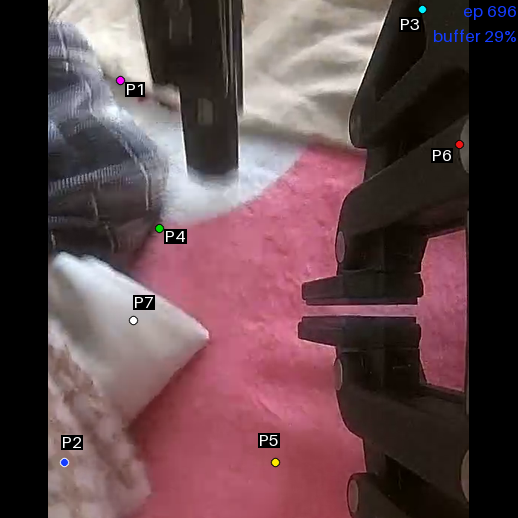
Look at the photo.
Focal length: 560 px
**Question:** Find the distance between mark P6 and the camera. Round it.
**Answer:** 7cm

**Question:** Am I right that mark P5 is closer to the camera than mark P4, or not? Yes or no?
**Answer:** yes

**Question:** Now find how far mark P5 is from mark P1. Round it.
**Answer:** 24cm

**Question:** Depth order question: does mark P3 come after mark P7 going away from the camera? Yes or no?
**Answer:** no

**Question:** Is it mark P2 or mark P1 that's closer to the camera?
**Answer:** mark P2

